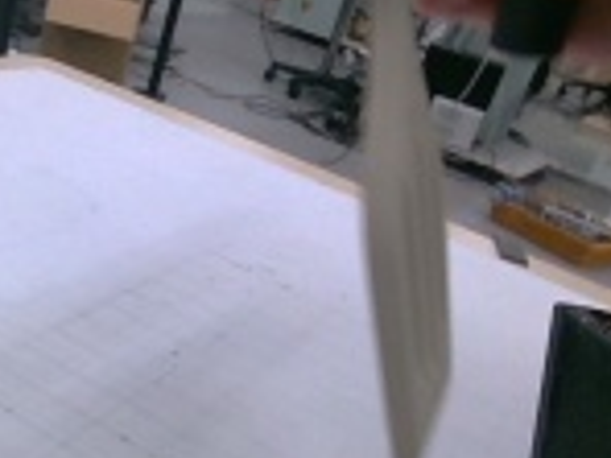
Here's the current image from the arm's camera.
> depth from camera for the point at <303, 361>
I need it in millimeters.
394
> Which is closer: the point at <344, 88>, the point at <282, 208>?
point at <282, 208>
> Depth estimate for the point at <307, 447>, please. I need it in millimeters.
333
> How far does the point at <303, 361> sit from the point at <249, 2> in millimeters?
4855
